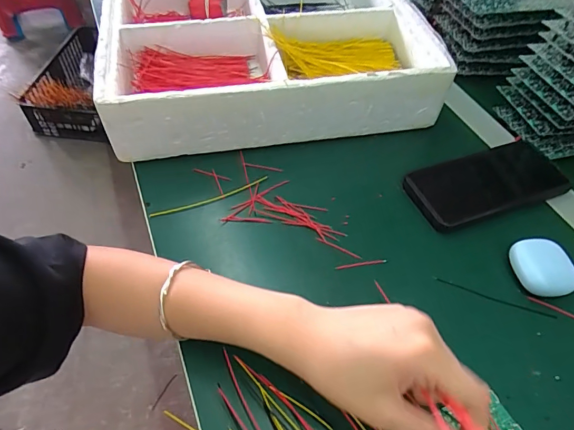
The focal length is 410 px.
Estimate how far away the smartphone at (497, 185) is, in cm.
42.9
